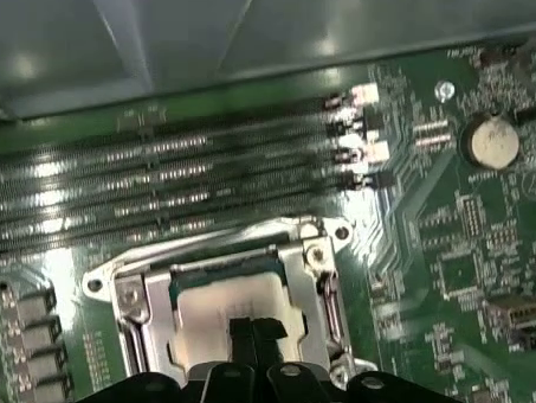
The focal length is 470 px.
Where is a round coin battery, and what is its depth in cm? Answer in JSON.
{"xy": [492, 140], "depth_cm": 18.1}
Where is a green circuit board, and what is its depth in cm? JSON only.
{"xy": [463, 248], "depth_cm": 18.6}
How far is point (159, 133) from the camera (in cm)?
17.2
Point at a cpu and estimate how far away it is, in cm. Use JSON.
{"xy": [208, 312], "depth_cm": 16.7}
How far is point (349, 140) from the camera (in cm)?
17.4
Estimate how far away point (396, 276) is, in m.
0.18
